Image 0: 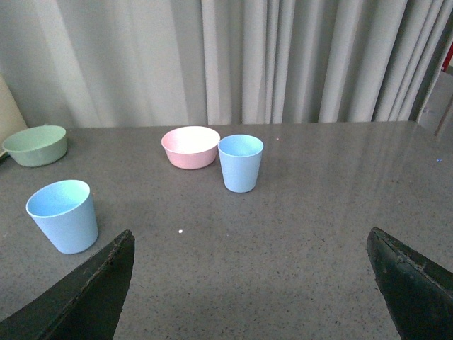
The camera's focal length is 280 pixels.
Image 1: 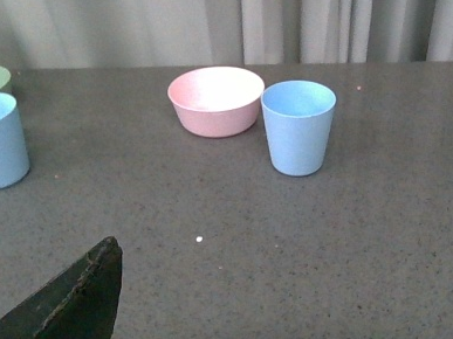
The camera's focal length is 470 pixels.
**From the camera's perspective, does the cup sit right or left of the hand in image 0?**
left

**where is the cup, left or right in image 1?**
right

